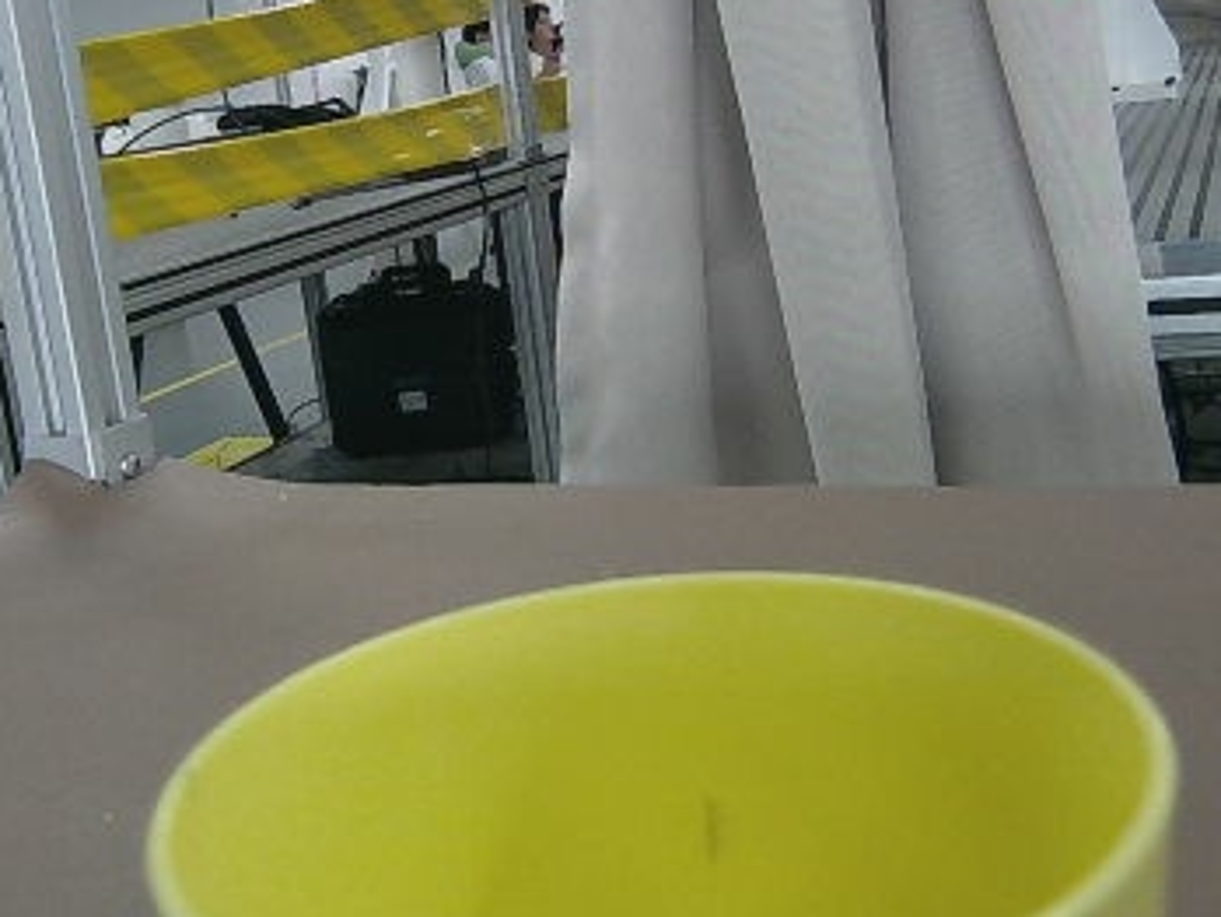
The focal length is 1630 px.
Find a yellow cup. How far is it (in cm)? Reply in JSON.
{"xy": [708, 855], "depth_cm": 15.2}
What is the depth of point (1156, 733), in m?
0.123
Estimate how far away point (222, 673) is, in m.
0.394
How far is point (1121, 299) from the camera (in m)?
0.905
